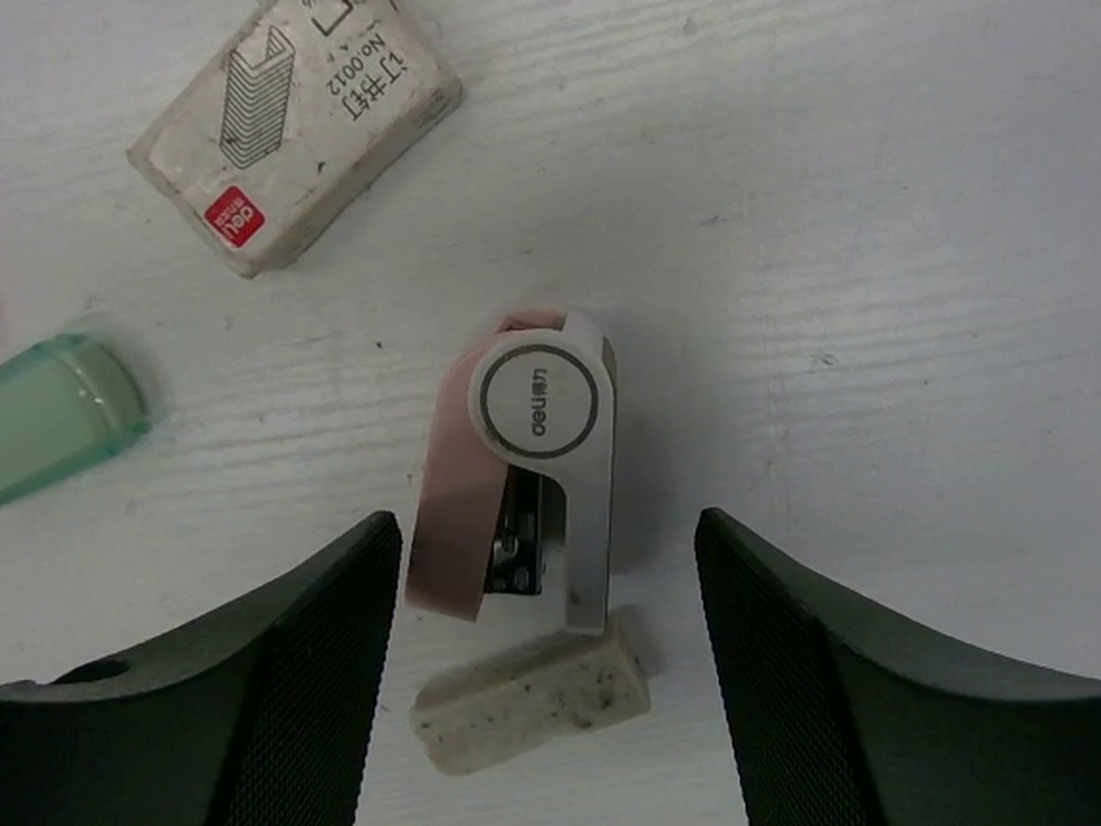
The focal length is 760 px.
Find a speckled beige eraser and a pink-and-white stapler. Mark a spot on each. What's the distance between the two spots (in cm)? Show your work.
Speckled beige eraser: pixel (537, 694), depth ≈ 17.3 cm
Pink-and-white stapler: pixel (523, 481), depth ≈ 14.5 cm
Difference in the image plane ≈ 5.1 cm
Depth difference = 17.3 - 14.5 = 2.8 cm
Straight-line distance = √(difference in the image plane² + depth difference²) = √(5.1² + 2.8²) = 5.8 cm
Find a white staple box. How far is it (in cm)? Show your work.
Location: (294, 110)
Opposite edges: (185, 217), (400, 11)
Apparent span = √((400 - 185)² + (217 - 11)²) = 298 px
True span ≈ 5.3 cm
Depth = focal length × true span / apparent span = 760 × 5.3 / 298 = 13.5 cm
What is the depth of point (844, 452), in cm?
16.1
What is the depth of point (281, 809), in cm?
8.7
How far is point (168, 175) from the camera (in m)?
0.13
